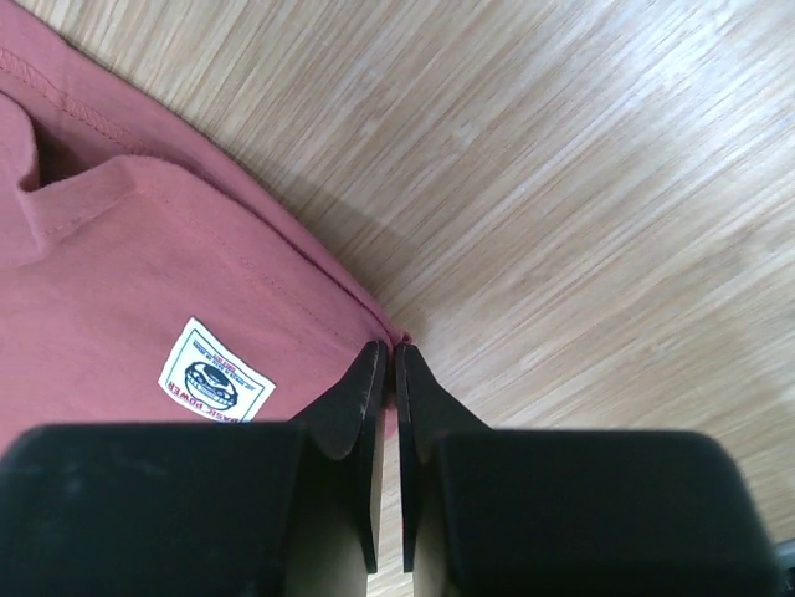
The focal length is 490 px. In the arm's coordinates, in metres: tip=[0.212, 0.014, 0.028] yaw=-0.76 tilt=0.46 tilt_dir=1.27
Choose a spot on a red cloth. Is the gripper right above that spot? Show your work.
Red cloth: at (137, 230)
Spot straight below the gripper: (402, 329)
Gap right in the picture ≈ -0.090 m
Gap up in the picture ≈ 0.030 m
Picture right, in the arm's axes = (cos(yaw), sin(yaw)) = (cos(-0.76), sin(-0.76)) = (0.725, -0.689)
Picture up, in the arm's axes = (-sin(yaw), cos(yaw)) = (0.689, 0.725)
Move = gap right × picture right + gap up × picture up = -0.090 × (0.725, -0.689) + 0.030 × (0.689, 0.725) = (-0.045, 0.084) m
Goal = tip + move = (0.212, 0.014) + (-0.045, 0.084) = (0.167, 0.098) m
Distance to move = √((-0.045)² + 0.084²) = 0.095 m
Lined up (within 0.02 m)? 0.095 ≥ 0.02, so no
